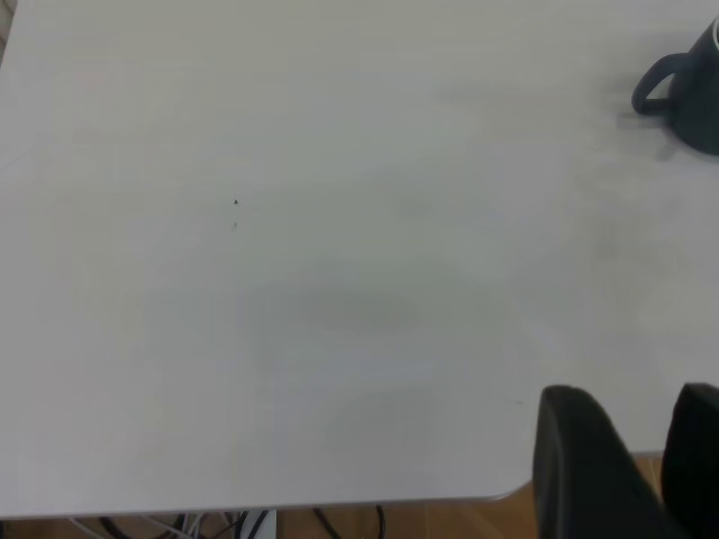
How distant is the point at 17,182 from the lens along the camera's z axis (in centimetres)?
57.2

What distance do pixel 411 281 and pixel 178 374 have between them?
0.601 feet

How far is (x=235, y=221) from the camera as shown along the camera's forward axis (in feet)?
1.794

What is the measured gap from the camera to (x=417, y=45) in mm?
618

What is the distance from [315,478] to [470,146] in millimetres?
292

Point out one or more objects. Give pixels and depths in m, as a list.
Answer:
- cup [688, 90]: 0.526 m

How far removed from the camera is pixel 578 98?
23.01 inches

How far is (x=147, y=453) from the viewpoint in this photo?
1.544 ft

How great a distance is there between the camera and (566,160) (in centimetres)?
55.9

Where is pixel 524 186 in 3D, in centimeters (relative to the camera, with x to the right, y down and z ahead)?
(12.5, -7.3, 55.0)

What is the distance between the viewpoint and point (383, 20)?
633 millimetres

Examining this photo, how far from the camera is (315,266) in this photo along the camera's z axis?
20.73 inches

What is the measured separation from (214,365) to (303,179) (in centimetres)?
16.9

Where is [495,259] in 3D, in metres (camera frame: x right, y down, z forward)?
(0.098, -0.014, 0.523)

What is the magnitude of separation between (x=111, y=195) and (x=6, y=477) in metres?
0.225
